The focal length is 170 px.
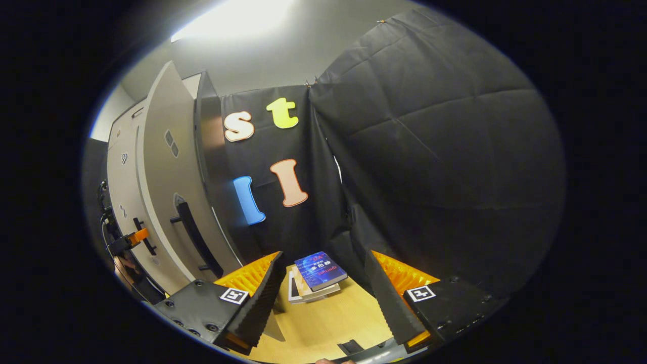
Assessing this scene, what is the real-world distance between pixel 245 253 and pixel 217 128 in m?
0.544

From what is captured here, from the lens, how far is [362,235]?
958 millimetres

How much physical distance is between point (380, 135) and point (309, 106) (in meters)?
0.751

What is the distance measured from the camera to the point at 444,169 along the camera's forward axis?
0.373 metres

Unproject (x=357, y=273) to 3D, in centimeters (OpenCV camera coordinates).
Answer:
(23.2, 69.2, 96.3)

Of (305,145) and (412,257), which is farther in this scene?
(305,145)

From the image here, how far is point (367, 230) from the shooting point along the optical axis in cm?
94.1

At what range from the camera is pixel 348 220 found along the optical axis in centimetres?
104.9

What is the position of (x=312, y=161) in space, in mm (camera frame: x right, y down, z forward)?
(-78, -182, 1070)

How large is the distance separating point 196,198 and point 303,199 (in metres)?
0.750

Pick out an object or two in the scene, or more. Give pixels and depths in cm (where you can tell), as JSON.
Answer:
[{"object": "light wooden floor", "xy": [334, 318]}, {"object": "blue-covered book", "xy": [319, 269], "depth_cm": 61.8}]

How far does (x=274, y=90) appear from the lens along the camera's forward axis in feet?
3.289

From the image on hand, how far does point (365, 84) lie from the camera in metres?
0.555

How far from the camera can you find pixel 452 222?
1.278ft

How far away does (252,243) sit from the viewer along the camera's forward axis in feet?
1.980

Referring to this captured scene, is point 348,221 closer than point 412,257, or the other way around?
point 412,257

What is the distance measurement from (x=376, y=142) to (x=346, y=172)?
360 mm

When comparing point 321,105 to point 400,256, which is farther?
point 321,105
